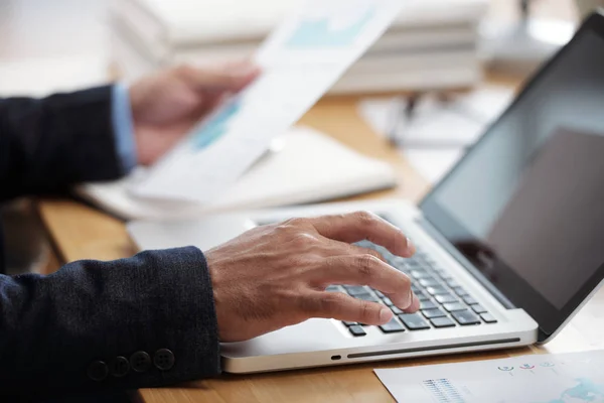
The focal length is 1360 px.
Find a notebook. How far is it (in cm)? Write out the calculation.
Position in the image: (263, 183)
Edge pixels: (76, 192), (390, 165)
Size in pixels = sqrt((390 - 76)**2 + (192 - 165)**2) = 315 px
True size ~ 29.6 cm
Depth = focal length * true size / size in pixels = 1360 * 29.6 / 315 = 127.8 cm
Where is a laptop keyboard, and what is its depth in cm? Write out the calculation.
Position in the image: (428, 291)
Edge pixels: (327, 287), (492, 315)
Size in pixels = sqrt((492 - 327)**2 + (315 - 287)**2) = 167 px
True size ~ 12.7 cm
Depth = focal length * true size / size in pixels = 1360 * 12.7 / 167 = 103.4 cm
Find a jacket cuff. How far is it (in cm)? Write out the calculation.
Position in the image: (86, 133)
Edge pixels: (72, 93), (102, 179)
Size in pixels = sqrt((102 - 72)**2 + (179 - 93)**2) = 91 px
True size ~ 8.8 cm
Depth = focal length * true size / size in pixels = 1360 * 8.8 / 91 = 131.5 cm
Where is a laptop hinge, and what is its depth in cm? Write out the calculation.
Position in the image: (464, 262)
Edge pixels: (419, 218), (514, 308)
Size in pixels = sqrt((514 - 419)**2 + (308 - 218)**2) = 131 px
True size ~ 10.8 cm
Depth = focal length * true size / size in pixels = 1360 * 10.8 / 131 = 112.1 cm
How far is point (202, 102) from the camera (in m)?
1.393
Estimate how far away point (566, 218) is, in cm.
104.2
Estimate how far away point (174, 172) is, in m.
1.223
